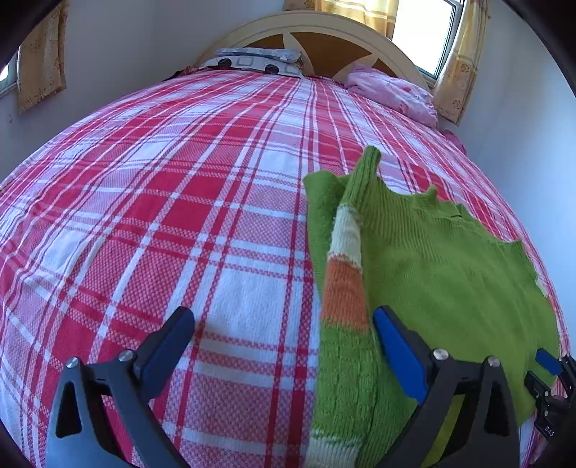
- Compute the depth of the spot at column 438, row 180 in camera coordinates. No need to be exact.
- About 30 cm.
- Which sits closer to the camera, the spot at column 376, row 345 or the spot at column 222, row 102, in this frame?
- The spot at column 376, row 345.
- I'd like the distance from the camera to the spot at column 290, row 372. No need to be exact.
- About 10 cm.
